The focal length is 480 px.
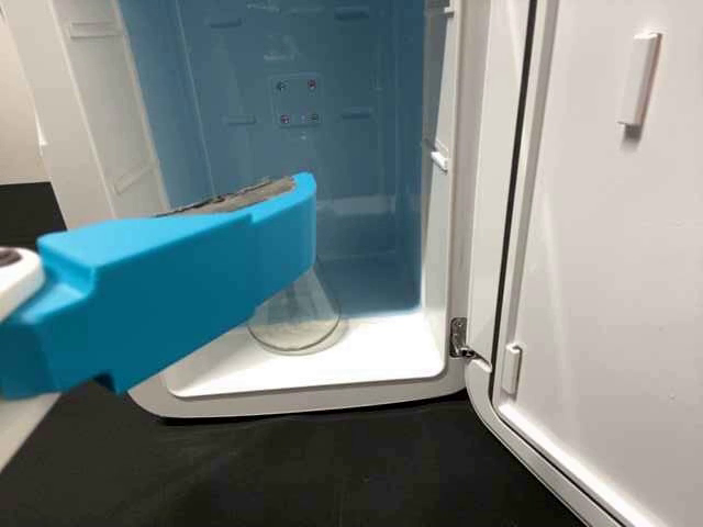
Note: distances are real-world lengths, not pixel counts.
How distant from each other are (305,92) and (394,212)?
15.7 centimetres

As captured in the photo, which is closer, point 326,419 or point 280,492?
point 280,492

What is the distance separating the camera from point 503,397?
324 mm

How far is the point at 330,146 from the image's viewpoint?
493 millimetres

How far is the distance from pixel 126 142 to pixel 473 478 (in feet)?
1.03

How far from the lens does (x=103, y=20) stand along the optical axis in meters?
0.29

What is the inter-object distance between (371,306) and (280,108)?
8.48 inches

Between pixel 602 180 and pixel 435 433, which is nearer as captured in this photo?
pixel 602 180

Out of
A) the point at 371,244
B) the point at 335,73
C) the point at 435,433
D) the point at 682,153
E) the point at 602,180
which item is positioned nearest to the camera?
the point at 682,153

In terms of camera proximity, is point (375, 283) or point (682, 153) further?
point (375, 283)

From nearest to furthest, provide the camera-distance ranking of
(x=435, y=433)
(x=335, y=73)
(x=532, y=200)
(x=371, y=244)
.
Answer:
(x=532, y=200)
(x=435, y=433)
(x=335, y=73)
(x=371, y=244)

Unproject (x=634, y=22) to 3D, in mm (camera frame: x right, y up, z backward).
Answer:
(115, 97, -193)

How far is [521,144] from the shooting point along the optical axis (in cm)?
25.6

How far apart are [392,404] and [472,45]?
267mm

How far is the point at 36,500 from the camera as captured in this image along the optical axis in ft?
1.10

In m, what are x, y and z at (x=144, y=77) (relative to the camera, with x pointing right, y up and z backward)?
(-0.145, 0.134, -0.347)

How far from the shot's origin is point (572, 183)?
237 millimetres

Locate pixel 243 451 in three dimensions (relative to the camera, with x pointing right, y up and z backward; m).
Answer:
(-0.077, -0.140, -0.358)

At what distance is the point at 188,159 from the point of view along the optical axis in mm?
449

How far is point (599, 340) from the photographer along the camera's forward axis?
24.7cm

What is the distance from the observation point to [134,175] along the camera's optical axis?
31.0 centimetres

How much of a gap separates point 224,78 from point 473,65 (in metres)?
0.27

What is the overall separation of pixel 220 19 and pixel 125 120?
0.18 m
